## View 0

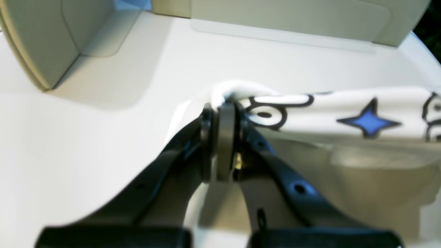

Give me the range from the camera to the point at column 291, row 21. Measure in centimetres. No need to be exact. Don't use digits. fifty centimetres
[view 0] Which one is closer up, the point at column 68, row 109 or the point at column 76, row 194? the point at column 76, row 194
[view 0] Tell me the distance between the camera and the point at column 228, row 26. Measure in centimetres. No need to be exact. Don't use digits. fifty centimetres
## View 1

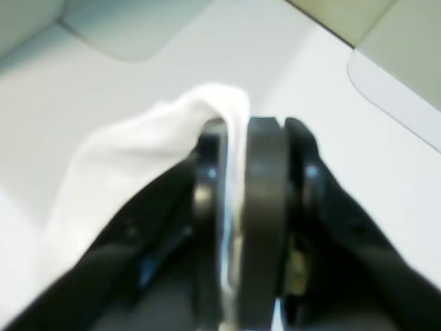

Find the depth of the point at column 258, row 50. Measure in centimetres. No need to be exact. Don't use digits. forty centimetres
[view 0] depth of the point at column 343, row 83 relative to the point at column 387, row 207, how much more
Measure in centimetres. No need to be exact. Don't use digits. eighteen centimetres
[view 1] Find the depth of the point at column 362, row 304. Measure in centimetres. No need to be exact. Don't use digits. seven centimetres
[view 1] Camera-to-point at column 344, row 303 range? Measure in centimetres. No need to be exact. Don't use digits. eight centimetres
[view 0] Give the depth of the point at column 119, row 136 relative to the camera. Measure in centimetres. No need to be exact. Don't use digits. twenty-eight centimetres
